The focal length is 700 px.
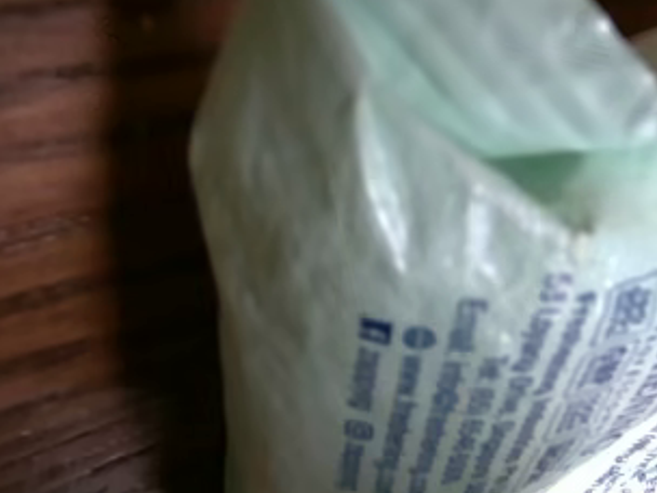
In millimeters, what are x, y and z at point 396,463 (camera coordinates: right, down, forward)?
(6, 19, 59)

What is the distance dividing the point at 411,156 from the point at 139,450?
0.135 ft

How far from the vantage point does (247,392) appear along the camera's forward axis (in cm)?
6.1

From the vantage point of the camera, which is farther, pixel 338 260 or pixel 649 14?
pixel 649 14

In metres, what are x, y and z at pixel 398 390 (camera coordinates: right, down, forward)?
(0.006, 0.011, 0.056)

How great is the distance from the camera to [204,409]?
72mm

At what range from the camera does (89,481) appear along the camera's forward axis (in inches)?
2.75

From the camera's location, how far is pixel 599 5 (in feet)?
0.231

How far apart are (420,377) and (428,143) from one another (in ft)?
0.060

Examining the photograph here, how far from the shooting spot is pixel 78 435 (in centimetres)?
6.7

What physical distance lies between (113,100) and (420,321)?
0.087 ft

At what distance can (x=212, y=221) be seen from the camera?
0.057 m

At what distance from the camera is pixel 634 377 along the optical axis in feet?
0.197

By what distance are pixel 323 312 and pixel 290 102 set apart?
1.5cm

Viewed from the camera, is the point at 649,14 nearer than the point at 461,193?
No

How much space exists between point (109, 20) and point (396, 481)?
4.1cm

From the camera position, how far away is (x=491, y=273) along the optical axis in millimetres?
52

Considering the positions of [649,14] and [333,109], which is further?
[649,14]

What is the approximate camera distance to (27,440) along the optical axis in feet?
0.210

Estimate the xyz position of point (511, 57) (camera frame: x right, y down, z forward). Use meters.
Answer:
(0.014, -0.015, 0.053)
